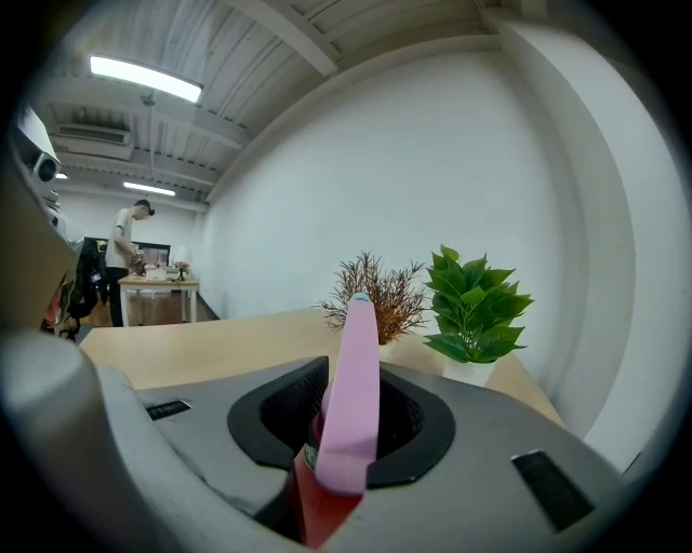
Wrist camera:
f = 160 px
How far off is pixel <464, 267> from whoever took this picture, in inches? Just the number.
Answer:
11.0
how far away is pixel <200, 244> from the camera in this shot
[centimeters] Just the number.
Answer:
383.5
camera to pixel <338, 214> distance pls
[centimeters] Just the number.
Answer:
97.1
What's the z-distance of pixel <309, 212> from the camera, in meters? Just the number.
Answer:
1.121
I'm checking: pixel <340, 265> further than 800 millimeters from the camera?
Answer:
yep
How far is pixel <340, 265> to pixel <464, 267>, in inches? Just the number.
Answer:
28.9
